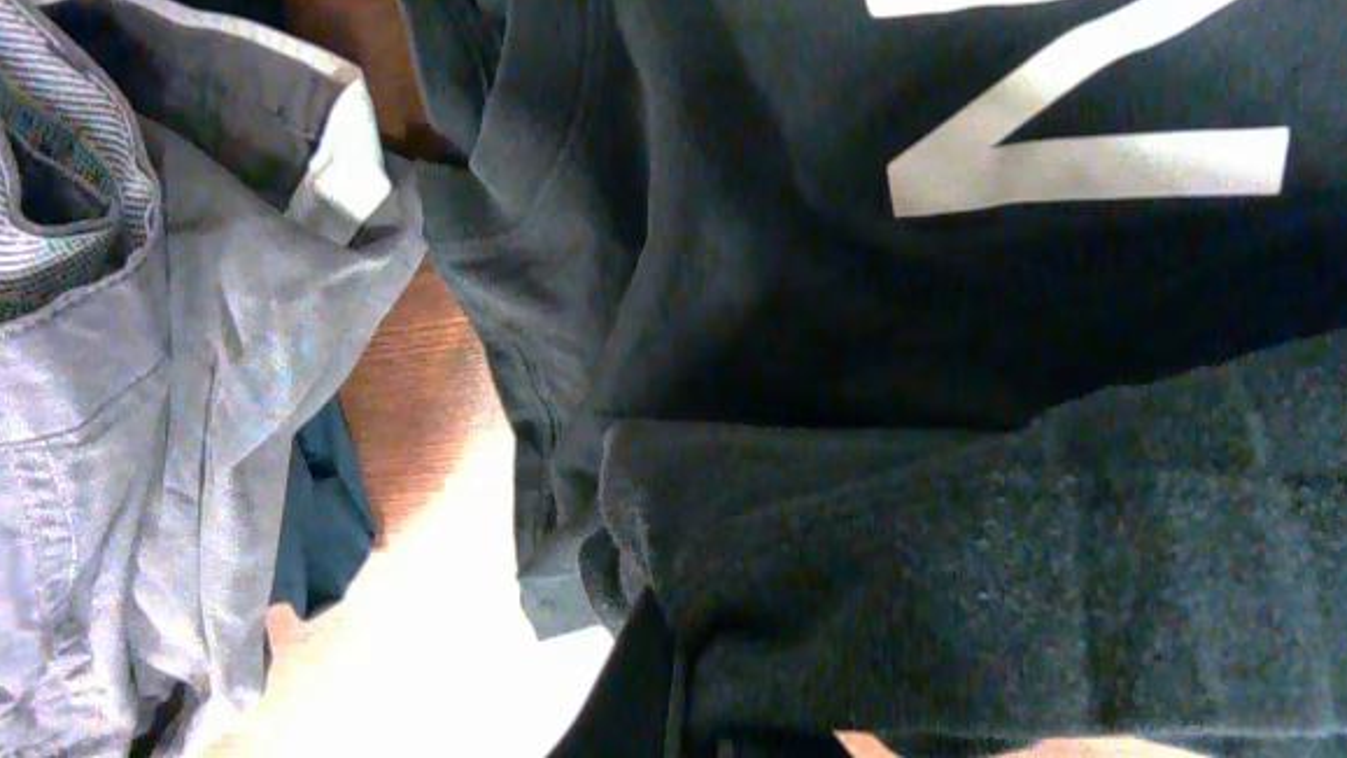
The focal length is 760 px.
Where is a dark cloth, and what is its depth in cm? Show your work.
Position in the image: (325, 546)
Edges: (316, 614), (344, 417)
Size in the image = sqrt((344 - 316)^2 + (614 - 417)^2) = 199 px
Actual size: about 7.2 cm
Distance = focal length * actual size / size in the image = 760 * 7.2 / 199 = 27.5 cm
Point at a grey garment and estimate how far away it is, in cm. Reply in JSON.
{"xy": [143, 385], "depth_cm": 17.7}
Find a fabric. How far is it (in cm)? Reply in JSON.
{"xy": [896, 190], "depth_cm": 18.1}
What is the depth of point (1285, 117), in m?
0.15
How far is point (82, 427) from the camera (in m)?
0.17
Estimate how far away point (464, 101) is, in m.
0.19
